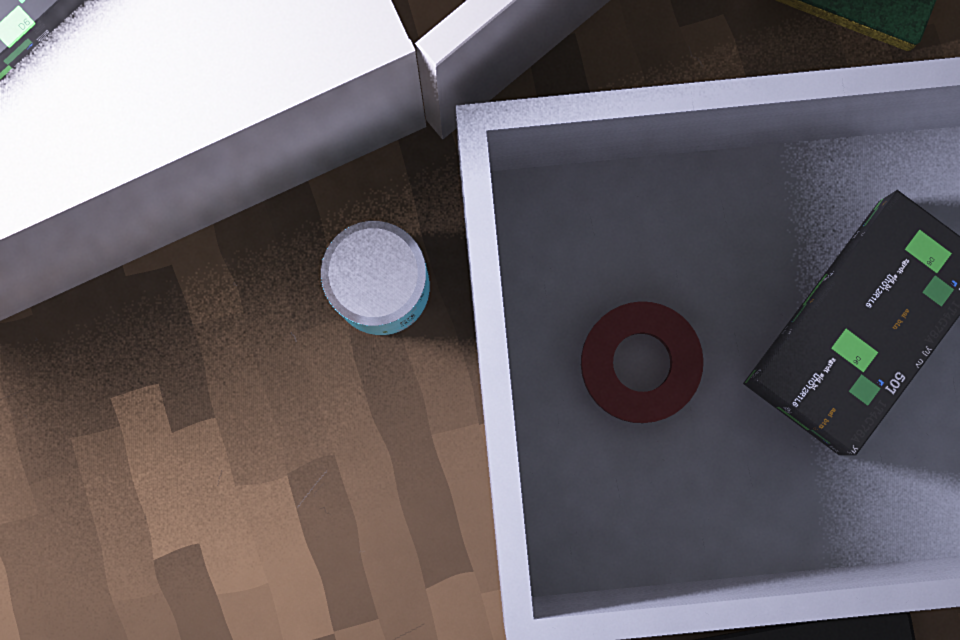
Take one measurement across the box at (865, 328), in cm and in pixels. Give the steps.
Actual size ~ 13.2 cm
Opposite edges: (796, 423), (944, 224)
Apparent size = sqrt((944 - 796)**2 + (423 - 224)**2) = 248 px
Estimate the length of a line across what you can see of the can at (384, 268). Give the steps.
Actual size ~ 5.2 cm
Opposite edges: (340, 314), (413, 240)
Apparent size = sqrt((413 - 340)**2 + (314 - 240)**2) = 104 px
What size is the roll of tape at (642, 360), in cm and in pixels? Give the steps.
Actual size ~ 6.5 cm
Opposite edges: (642, 301), (642, 422)
Apparent size = 422 - 301 = 121 px
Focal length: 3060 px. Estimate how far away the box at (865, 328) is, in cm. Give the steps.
Depth = focal length * actual size / apparent size = 3060 * 13.2 / 248 = 162.9 cm
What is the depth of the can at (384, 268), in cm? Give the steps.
Depth = focal length * actual size / apparent size = 3060 * 5.2 / 104 = 153.0 cm
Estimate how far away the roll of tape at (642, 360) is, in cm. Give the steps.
Depth = focal length * actual size / apparent size = 3060 * 6.5 / 121 = 164.4 cm
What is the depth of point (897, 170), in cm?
167.9
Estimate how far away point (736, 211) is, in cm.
167.7
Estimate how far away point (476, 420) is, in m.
1.675
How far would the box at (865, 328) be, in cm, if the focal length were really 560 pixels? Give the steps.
Depth = focal length * actual size / apparent size = 560 * 13.2 / 248 = 29.8 cm
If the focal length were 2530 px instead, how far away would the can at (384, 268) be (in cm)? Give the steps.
Depth = focal length * actual size / apparent size = 2530 * 5.2 / 104 = 126.5 cm
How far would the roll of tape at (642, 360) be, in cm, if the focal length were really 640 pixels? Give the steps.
Depth = focal length * actual size / apparent size = 640 * 6.5 / 121 = 34.4 cm
